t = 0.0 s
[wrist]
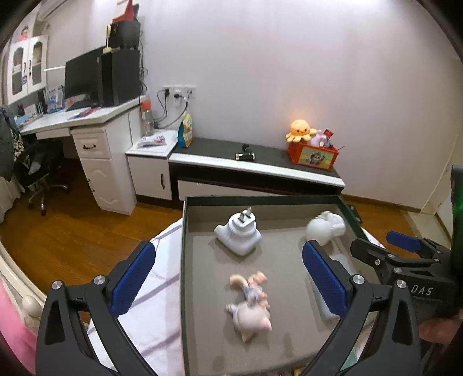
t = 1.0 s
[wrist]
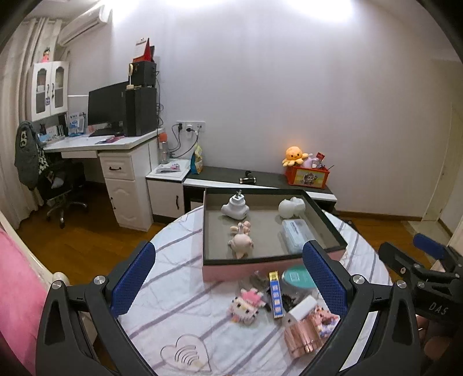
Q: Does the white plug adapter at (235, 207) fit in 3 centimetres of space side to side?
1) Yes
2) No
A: 2) No
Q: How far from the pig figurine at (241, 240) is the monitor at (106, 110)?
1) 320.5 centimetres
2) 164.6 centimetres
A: 2) 164.6 centimetres
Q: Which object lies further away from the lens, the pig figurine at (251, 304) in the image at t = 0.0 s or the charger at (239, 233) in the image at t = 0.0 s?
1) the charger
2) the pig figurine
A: 1) the charger
